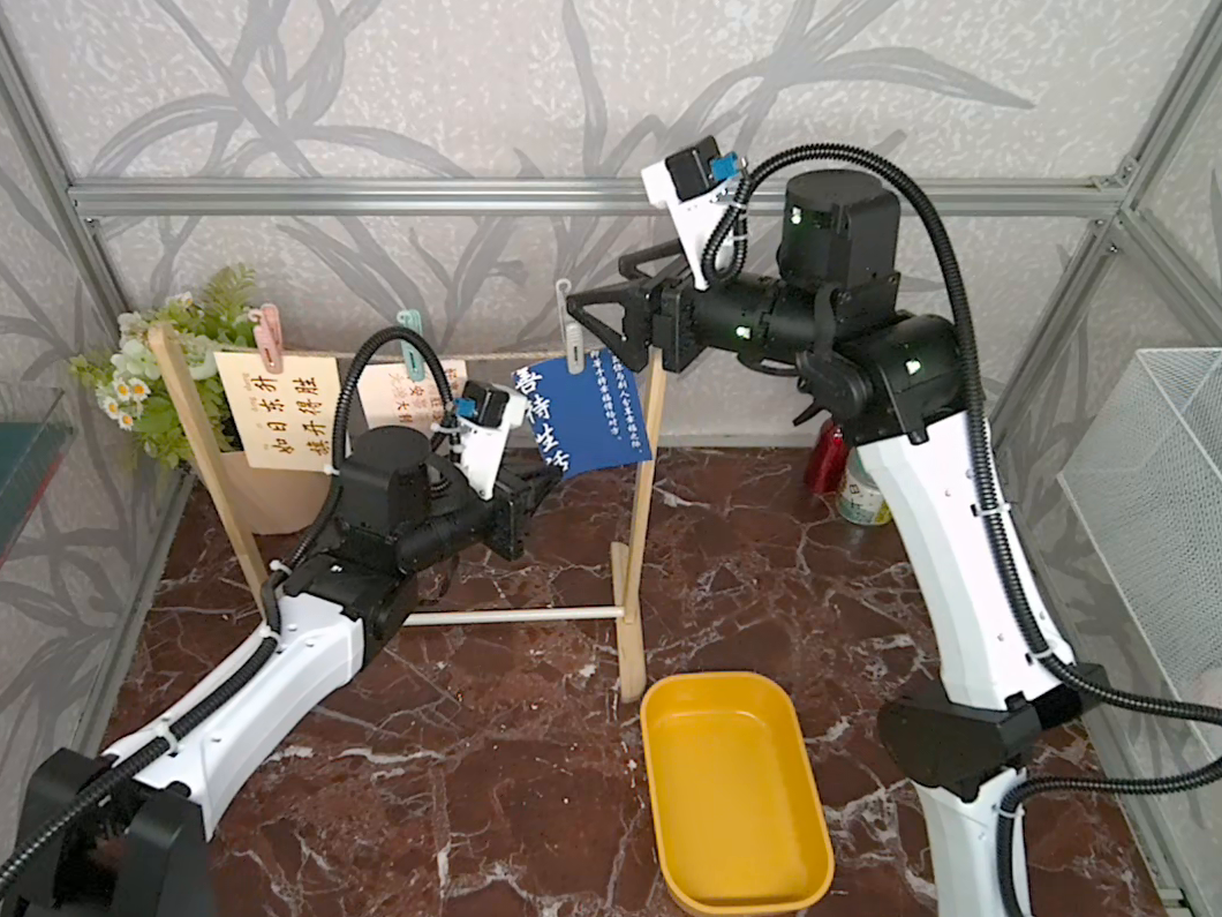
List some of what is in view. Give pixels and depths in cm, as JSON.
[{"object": "yellow plastic tray", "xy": [732, 736], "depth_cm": 94.5}]
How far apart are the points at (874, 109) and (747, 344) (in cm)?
49.5
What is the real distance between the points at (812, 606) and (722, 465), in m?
0.26
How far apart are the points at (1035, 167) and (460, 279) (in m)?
0.68
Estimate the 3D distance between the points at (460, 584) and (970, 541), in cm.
67.9
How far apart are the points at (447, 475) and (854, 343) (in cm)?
37.1
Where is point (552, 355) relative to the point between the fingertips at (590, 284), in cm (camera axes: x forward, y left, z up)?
2.5, 3.0, -5.2
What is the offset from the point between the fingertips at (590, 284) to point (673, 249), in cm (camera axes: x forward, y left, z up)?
-1.3, -6.4, 2.3
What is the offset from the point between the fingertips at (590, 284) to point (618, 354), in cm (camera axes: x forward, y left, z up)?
-4.5, -1.8, -6.4
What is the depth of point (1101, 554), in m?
0.85
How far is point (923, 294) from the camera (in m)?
1.09
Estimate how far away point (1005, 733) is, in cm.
50.0
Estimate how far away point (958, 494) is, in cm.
51.0
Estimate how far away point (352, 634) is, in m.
0.58
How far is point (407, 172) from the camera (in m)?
0.96
